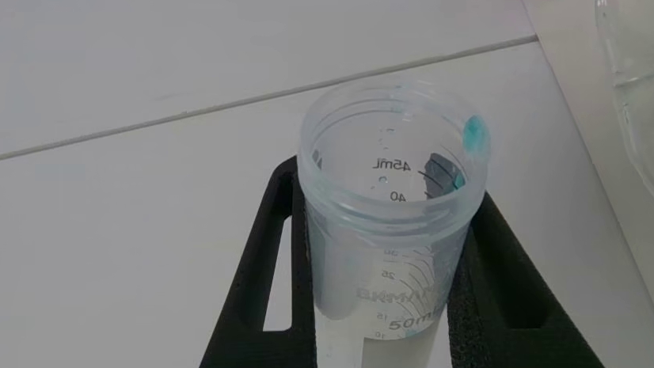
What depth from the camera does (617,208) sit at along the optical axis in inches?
13.43

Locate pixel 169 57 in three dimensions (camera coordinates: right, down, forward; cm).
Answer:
(-14.0, -11.3, 46.0)

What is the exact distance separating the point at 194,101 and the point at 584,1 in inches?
12.03

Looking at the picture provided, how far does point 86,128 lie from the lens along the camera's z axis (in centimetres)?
44.4

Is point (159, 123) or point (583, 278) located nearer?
point (583, 278)

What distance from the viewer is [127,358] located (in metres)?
0.366

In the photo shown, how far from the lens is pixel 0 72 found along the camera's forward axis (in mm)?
484

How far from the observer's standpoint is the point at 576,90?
1.210 ft

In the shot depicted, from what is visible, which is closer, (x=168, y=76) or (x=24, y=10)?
(x=168, y=76)

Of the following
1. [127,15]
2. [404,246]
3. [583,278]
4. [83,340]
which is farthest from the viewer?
[127,15]

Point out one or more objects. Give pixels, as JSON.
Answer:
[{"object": "clear test tube", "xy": [391, 227]}]

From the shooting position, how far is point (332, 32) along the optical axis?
1.455 ft

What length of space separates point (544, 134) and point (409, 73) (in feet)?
0.377

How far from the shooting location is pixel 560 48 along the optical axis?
1.235 ft

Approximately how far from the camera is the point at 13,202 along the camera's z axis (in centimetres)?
42.9

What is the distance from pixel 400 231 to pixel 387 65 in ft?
1.146

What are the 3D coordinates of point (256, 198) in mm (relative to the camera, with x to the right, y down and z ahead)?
(-54, 11, 396)

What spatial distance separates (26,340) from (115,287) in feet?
0.252
